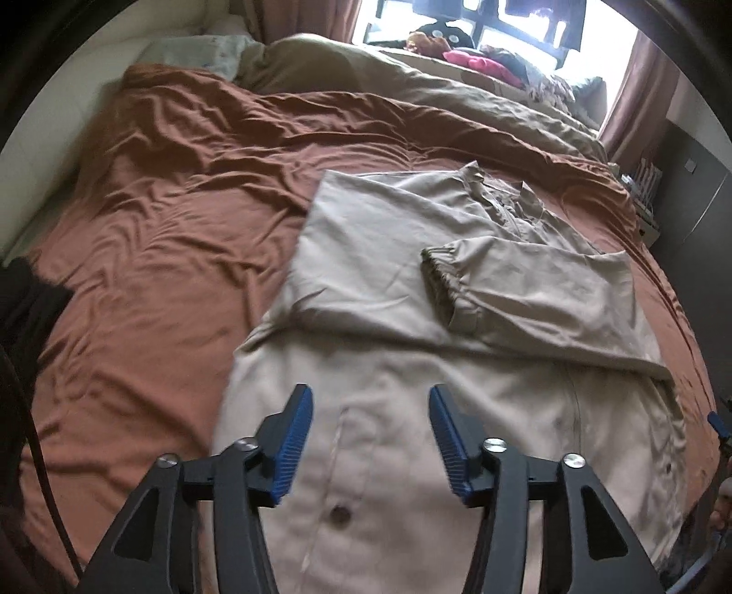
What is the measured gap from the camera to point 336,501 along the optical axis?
164mm

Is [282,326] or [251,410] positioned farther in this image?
[282,326]

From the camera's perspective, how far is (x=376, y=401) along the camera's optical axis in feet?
0.71

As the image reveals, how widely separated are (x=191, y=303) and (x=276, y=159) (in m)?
0.33

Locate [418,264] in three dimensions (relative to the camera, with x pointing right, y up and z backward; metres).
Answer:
(0.060, 0.062, -0.319)

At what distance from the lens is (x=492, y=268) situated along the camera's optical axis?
32.6cm

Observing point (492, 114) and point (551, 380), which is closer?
point (551, 380)

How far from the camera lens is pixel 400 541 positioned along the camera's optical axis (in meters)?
0.15

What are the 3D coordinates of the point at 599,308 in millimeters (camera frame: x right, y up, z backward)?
(328, 13, -296)

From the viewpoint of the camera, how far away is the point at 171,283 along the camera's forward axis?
0.26m

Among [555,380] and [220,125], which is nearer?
[555,380]

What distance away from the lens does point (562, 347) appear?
247 mm

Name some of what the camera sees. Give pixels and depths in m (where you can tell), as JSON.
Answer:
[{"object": "dark cabinet", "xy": [700, 192]}, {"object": "dark button", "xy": [341, 515], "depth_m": 0.158}, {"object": "bright window", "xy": [457, 23]}, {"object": "rust-brown sheet", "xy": [174, 219], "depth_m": 0.322}, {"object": "large beige jacket", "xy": [411, 292], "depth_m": 0.291}, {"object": "olive duvet", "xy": [457, 95], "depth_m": 0.661}]

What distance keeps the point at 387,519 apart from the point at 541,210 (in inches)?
22.05

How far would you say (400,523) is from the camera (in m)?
0.16

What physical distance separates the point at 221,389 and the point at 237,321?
7.0 centimetres

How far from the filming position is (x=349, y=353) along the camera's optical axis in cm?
23.9

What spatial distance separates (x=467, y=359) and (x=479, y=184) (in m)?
0.34
